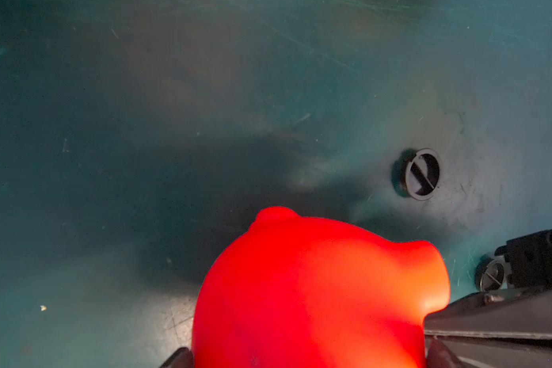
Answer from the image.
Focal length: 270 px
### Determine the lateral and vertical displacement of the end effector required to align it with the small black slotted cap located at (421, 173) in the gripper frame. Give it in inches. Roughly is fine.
right 3 inches / up 0 inches

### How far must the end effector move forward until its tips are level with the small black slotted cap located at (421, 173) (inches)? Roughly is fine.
~4 inches

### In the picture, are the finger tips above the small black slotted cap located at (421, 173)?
no

